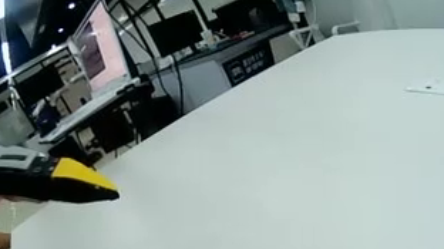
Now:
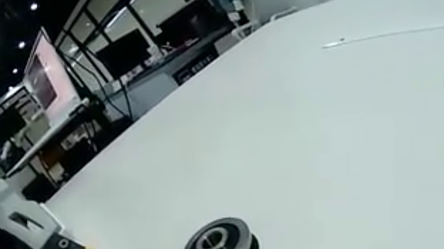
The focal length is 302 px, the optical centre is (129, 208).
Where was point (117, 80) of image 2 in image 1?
[164, 57]
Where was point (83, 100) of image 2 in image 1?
[134, 79]
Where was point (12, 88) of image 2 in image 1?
[54, 47]
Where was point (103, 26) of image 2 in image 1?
[156, 0]
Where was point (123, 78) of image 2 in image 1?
[170, 57]
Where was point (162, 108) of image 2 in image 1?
[219, 106]
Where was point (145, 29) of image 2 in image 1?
[201, 11]
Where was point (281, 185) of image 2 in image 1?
out of view
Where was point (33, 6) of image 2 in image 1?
out of view
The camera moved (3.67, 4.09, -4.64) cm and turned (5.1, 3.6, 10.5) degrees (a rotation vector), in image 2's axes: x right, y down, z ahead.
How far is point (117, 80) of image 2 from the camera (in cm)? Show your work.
In image 1: (164, 57)
Lens distortion: too large to triangulate
Depth ≈ 248.8 cm
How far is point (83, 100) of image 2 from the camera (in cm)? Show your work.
In image 1: (134, 79)
Lens distortion: too large to triangulate
Depth ≈ 75.2 cm
